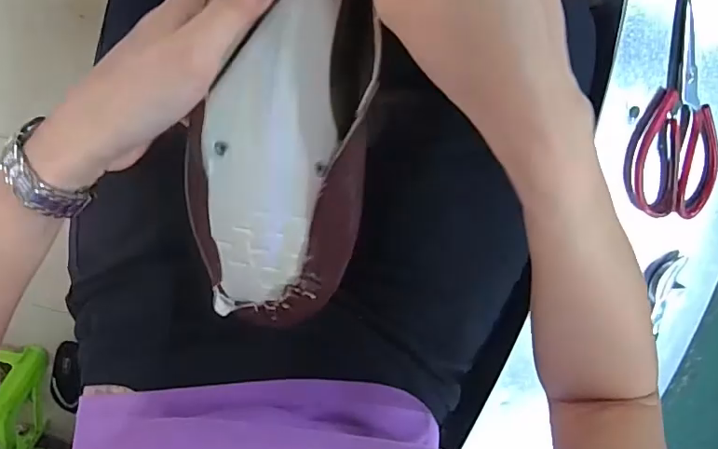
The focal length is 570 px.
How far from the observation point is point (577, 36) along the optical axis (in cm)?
41.7

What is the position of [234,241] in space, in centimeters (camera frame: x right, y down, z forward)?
(-6.1, 0.8, 27.6)

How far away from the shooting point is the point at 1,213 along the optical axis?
0.764 feet

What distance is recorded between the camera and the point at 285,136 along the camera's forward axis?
10.10 inches

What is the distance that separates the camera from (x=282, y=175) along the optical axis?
0.26m

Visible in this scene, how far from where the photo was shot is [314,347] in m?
0.43

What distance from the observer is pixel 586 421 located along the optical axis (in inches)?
11.41

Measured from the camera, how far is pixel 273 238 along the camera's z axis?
277 mm

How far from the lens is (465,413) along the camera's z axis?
1.676 feet

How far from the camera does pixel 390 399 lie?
1.349 ft
